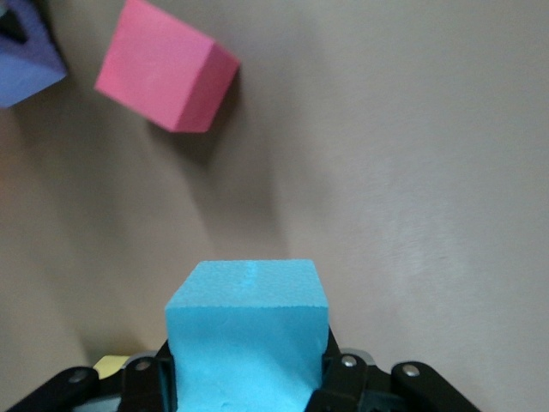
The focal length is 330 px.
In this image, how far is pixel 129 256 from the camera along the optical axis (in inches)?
11.90

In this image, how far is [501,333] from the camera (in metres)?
0.267

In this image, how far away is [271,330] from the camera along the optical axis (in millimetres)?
120

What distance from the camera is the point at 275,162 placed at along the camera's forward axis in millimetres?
264

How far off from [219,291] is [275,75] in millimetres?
178

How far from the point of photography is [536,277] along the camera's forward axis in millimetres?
253

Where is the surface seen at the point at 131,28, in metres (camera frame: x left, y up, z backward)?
(0.087, 0.108, -0.198)

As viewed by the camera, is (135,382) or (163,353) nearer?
(135,382)

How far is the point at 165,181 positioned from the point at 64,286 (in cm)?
15.4

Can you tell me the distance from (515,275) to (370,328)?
0.395ft

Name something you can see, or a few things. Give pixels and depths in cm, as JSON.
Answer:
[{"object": "red block", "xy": [163, 75], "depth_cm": 20.1}, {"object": "light blue block", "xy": [247, 330], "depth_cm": 12.0}]

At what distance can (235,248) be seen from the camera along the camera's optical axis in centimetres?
28.6

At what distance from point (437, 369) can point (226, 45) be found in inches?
12.49

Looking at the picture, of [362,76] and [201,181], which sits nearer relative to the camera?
[362,76]

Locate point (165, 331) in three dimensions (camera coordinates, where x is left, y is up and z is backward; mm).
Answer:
(106, -118, -315)

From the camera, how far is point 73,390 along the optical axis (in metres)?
0.098

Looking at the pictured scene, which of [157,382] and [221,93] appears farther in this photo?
[221,93]

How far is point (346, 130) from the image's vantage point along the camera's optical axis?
25.1 cm
